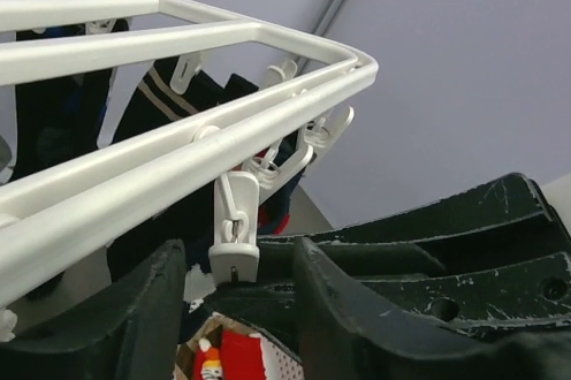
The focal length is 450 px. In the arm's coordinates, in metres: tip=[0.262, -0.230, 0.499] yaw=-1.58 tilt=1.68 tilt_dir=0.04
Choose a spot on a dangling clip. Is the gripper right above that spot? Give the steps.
Dangling clip: pixel (236, 245)
Where the gripper would land: (234, 252)
Error right in the picture ~ 0.001 m
Error up in the picture ~ 0.002 m
Picture right, in the arm's axes = (cos(yaw), sin(yaw)) = (cos(-1.58), sin(-1.58)) = (-0.009, -1.000)
Picture up, in the arm's axes = (-sin(yaw), cos(yaw)) = (1.000, -0.009)
Move = error right * picture right + error up * picture up = 0.001 * (-0.009, -1.000) + 0.002 * (1.000, -0.009) = (0.002, -0.001) m
New position = tip + move = (0.262, -0.230) + (0.002, -0.001) = (0.264, -0.231) m
Distance to move = sqrt(0.002**2 + (-0.001)**2) = 0.002 m
Lined up (within 0.02 m)? 0.002 < 0.02, so yes
